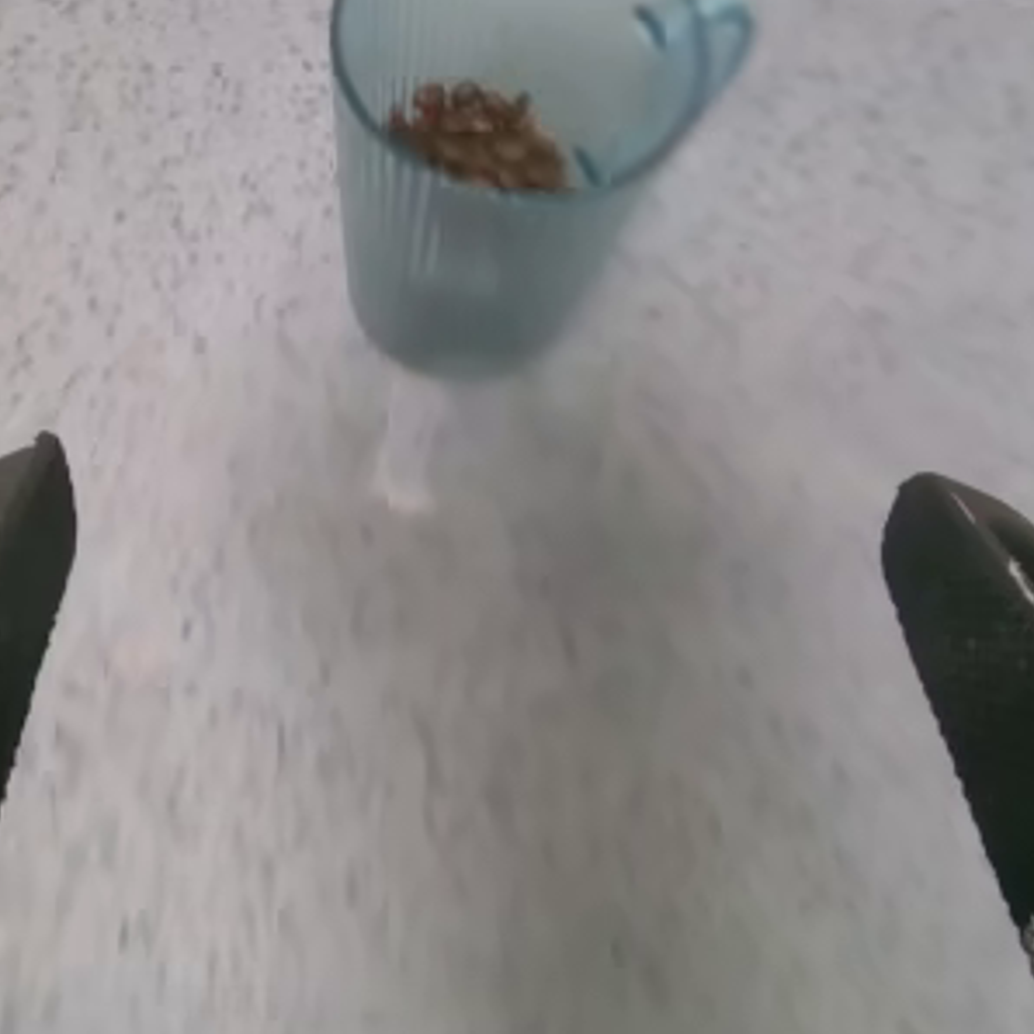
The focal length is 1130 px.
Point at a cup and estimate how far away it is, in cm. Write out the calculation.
Pixel: (532, 1)
Opposite edges: (335, 22), (622, 216)
Apparent span = √((622 - 335)² + (216 - 22)²) = 346 px
True span ≈ 8.2 cm
Depth = focal length · true span / apparent span = 1130 · 8.2 / 346 = 26.8 cm
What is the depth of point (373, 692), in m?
0.308
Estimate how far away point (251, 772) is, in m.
0.299
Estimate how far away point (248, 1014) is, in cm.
28.1
